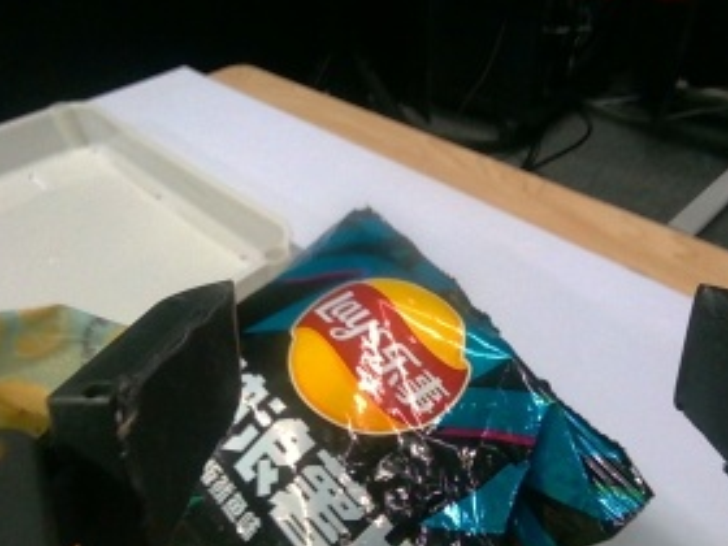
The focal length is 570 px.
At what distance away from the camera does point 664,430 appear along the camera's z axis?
0.259 metres

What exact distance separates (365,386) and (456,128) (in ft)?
5.313

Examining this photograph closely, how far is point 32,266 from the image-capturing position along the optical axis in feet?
1.302

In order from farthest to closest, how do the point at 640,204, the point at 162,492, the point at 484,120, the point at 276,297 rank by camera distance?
the point at 484,120
the point at 640,204
the point at 276,297
the point at 162,492

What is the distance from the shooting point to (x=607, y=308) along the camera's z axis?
0.322 meters

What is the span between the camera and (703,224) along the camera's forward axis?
1296 millimetres

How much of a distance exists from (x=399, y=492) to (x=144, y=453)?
0.100m

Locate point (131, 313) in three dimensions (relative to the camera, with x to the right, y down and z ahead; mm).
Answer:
(-141, 25, 352)

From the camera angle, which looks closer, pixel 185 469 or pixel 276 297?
pixel 185 469

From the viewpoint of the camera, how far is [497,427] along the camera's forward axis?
0.157 metres

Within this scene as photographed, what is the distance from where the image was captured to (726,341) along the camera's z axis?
0.081 metres

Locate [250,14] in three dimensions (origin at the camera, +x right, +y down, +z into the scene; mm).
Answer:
(-279, -645, 1443)

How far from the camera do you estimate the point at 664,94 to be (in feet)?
5.337

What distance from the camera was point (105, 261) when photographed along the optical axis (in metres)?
0.395

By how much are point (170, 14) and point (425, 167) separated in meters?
1.091

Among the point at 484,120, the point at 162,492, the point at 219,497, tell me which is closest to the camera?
the point at 162,492

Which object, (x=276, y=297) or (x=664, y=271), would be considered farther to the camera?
(x=664, y=271)

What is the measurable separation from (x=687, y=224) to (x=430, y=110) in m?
0.714

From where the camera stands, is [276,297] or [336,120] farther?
[336,120]

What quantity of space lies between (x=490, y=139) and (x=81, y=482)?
173.5 cm

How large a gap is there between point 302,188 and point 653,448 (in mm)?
305

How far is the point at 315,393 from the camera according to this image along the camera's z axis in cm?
17.1

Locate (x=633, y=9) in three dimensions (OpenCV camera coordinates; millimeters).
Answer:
(843, -827, 1727)
